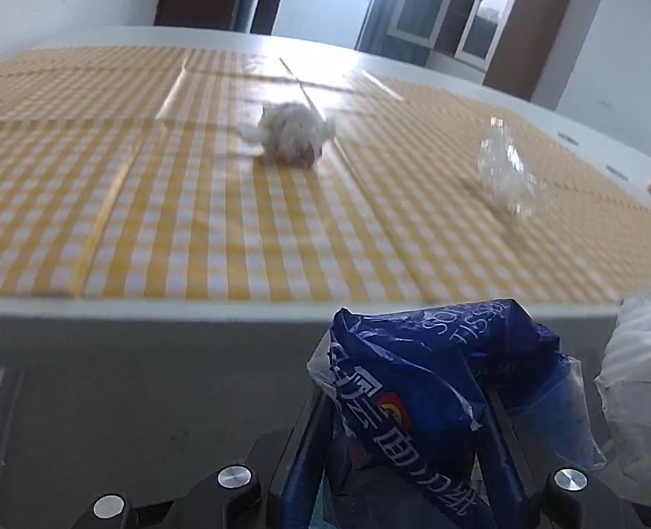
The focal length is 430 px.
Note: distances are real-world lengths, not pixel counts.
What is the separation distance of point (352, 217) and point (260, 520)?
251mm

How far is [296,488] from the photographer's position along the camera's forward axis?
0.260 ft

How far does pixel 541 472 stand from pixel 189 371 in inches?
6.94

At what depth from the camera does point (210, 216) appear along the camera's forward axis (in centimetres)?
26.9

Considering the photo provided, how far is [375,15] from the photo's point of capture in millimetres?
3099

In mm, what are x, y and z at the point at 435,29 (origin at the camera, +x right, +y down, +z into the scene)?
(780, -1862, 2965)

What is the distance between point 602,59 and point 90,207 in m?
2.919

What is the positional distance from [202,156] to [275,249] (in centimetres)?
14.2

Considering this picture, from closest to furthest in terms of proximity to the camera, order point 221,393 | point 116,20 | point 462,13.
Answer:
point 221,393, point 116,20, point 462,13

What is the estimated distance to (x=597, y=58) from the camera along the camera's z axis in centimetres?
209.6

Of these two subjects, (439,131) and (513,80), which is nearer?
(439,131)

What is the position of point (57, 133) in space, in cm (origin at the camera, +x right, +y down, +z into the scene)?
(-25.6, -12.4, 33.7)

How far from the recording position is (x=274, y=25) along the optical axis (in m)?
3.270

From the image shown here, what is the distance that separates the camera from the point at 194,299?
0.670 feet

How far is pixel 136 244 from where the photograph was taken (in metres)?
0.230

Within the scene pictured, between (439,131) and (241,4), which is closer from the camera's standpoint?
(439,131)

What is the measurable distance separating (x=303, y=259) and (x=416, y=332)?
0.493 ft

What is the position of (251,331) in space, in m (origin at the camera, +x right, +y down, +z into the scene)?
(-0.036, 0.032, 0.204)

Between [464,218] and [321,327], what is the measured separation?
7.72 inches

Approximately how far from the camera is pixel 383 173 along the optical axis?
392 millimetres

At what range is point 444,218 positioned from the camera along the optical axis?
34.2 cm

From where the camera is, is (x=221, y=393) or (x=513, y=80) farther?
(x=513, y=80)

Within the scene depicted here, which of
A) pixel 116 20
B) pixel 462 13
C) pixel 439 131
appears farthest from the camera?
pixel 462 13
